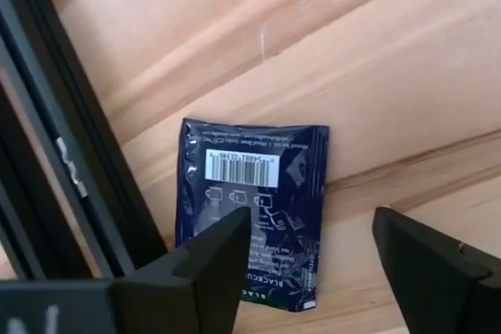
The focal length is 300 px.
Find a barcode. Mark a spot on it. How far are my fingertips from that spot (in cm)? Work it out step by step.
Where the fingertips would meet: pixel (316, 222), depth ≈ 11.0 cm
Barcode: pixel (235, 167), depth ≈ 11.5 cm
Ahead = object depth − fingertip depth = 11.5 − 11.0 = 0.5 cm
Right of the fingertips ≈ -3.0 cm
Down from the fingertips ≈ -2.0 cm
Straight-line distance = √(ahead² + right² + down²) = √(0.5² + (-3.0)² + (-2.0)²) = 3.6 cm
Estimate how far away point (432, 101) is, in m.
0.098
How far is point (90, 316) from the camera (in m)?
0.035
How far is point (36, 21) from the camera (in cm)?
12.6
